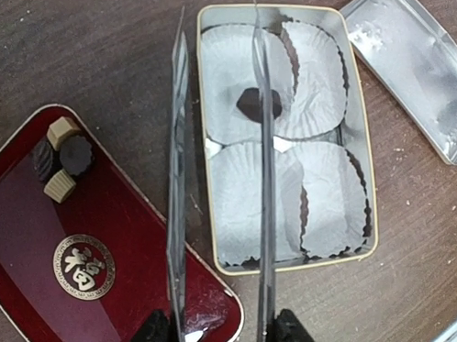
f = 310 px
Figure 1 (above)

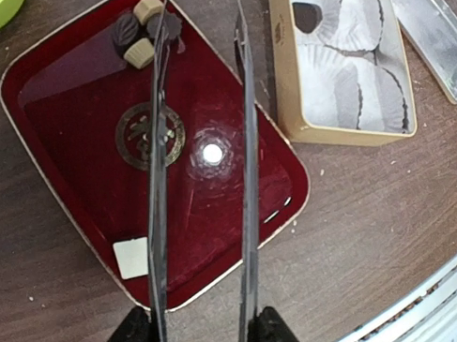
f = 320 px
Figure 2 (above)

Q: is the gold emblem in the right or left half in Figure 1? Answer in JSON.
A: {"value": "left"}
